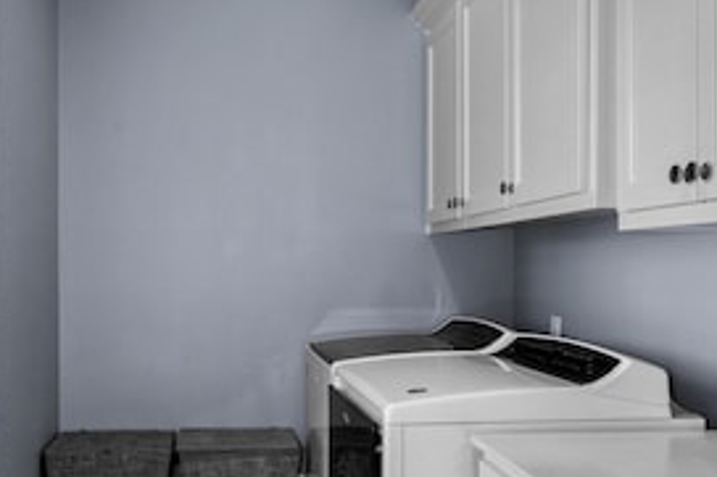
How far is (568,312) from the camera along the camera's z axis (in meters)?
3.33

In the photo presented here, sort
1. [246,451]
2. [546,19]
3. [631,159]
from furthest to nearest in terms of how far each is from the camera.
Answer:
[246,451] > [546,19] > [631,159]

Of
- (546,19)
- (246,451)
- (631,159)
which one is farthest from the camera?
(246,451)

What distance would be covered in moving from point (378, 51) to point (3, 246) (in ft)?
5.92

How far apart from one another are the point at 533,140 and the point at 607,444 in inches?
35.3

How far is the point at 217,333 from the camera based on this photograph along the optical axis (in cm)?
375

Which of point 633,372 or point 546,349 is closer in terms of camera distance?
point 633,372

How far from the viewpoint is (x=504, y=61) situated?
110 inches

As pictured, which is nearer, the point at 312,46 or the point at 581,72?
the point at 581,72

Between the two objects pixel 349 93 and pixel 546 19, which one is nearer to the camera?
pixel 546 19

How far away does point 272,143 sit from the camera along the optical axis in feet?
12.5

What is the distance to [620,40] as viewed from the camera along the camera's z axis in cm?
208

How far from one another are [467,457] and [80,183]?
2175 millimetres

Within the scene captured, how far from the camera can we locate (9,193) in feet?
9.36

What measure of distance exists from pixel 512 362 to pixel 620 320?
33cm

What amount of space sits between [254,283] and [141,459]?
2.82ft

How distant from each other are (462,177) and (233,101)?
1062 mm

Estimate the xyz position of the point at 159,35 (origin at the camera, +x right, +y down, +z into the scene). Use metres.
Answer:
(-0.81, -0.81, 3.76)

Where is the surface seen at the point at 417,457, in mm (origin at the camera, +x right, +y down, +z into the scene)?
(130, 498, 2131)

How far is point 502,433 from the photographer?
2144 mm

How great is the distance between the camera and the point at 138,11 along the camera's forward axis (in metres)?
3.74

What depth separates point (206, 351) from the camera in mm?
3747

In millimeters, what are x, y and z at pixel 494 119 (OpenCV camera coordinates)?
(401, -355, 2922)
